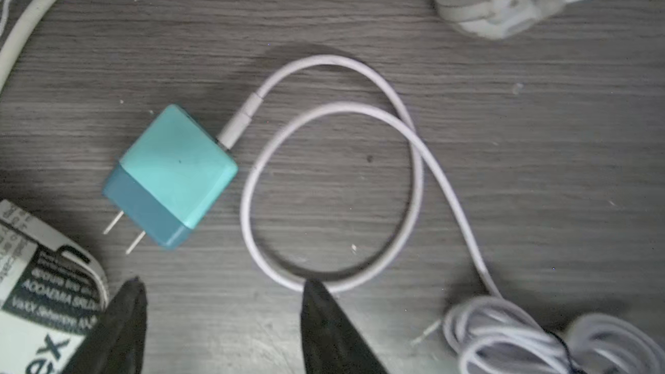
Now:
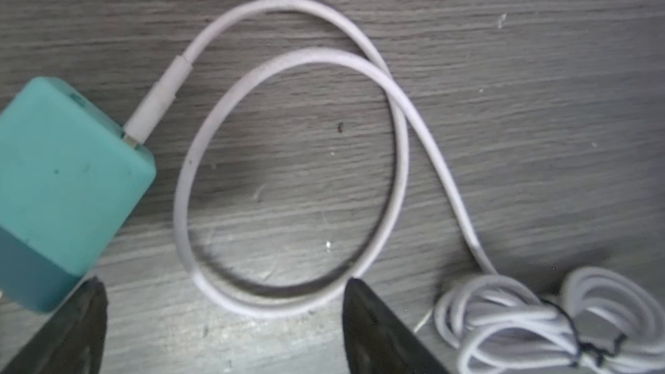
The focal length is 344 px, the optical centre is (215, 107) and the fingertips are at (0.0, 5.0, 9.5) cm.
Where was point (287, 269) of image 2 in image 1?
[319, 260]
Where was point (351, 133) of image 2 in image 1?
[378, 164]
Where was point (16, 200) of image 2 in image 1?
[155, 172]
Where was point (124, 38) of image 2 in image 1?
[219, 80]
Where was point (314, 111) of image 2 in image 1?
[350, 143]
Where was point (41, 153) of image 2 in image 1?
[170, 147]
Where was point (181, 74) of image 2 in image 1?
[254, 107]
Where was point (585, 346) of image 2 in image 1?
[576, 371]
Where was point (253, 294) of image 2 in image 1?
[292, 273]
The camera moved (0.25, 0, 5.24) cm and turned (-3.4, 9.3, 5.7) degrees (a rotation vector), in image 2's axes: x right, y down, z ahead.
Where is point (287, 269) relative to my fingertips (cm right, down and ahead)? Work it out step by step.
Same point in image 1: (319, 260)
Lens distortion: small
Corrected for the turn = (319, 260) rotated by (3.4, -9.3, -5.7) degrees = (271, 223)
Shift in y = 223 - 269 = -46 px
Pixels from centre = 223 - 107 = 116 px
Depth = (focal length * move down - pixels from centre * move ahead) / shift = (344 * 0 - 116 * 5.24) / (-46) = (0 - 607.84) / (-46) = -607.84 / (-46) = 13.2 cm
Right of the camera ~ 2.8 cm
Down from the camera ~ 5.8 cm
Offset = (right, down, depth) - fingertips = (2.8, 5.8, 13.2) - (0.0, 5.0, 9.5) = (2.8, 0.8, 3.7) cm
Between the fingers? no
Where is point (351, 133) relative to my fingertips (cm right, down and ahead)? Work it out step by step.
Same point in image 1: (378, 164)
Lens distortion: small
Corrected for the turn = (378, 164) rotated by (3.4, -9.3, -5.7) degrees = (317, 128)
Shift in x = 317 - 351 = -34 px
Pixels from centre = 317 - 215 = 102 px
Depth = (focal length * move right - pixels from centre * move ahead) / shift = (344 * 0.25 - 102 * 5.24) / (-34) = (86 - 534.48) / (-34) = -448.48 / (-34) = 13.2 cm
Right of the camera = (x - centre x) * depth / focal length = (351 - 215) * 13.2 / 344 = 5.2 cm
Down from the camera = (y - centre y) * depth / focal length = (133 - 107) * 13.2 / 344 = 1.0 cm
Offset = (right, down, depth) - fingertips = (5.2, 1.0, 13.2) - (0.0, 5.0, 9.5) = (5.2, -4.0, 3.7) cm
Between the fingers? no
